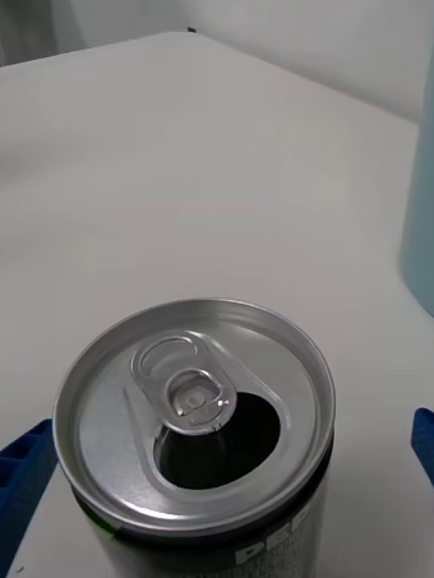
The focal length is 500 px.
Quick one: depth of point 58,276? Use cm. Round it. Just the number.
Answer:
30
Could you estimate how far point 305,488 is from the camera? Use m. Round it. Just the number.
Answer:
0.08
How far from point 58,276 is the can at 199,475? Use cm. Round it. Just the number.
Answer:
23
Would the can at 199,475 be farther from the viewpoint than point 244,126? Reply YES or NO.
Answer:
NO
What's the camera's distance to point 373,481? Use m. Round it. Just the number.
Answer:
0.19
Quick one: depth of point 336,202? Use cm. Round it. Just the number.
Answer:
34
